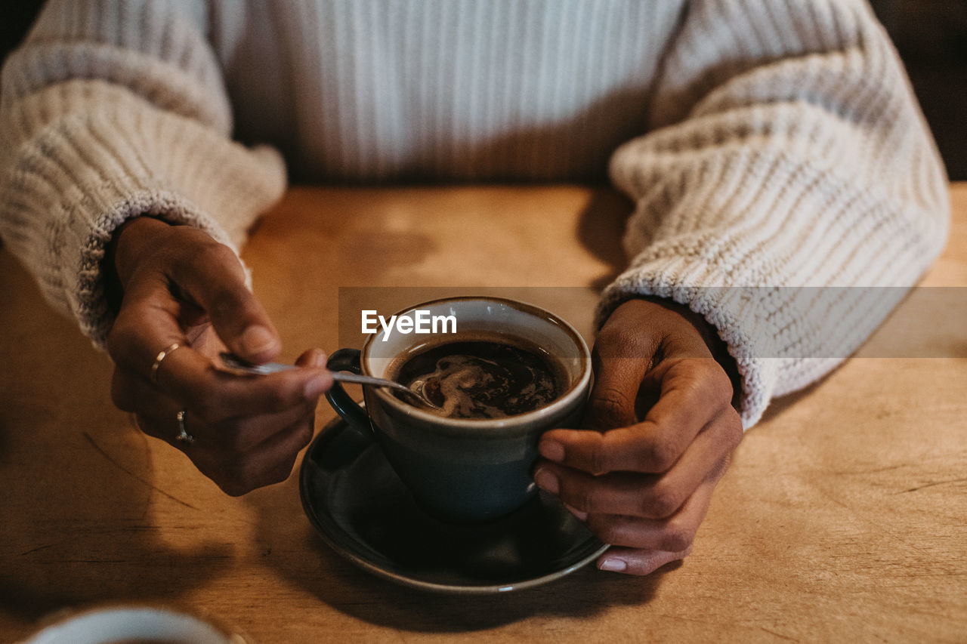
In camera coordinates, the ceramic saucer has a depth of 36.0 cm.
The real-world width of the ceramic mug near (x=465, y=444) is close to 9.5 cm.
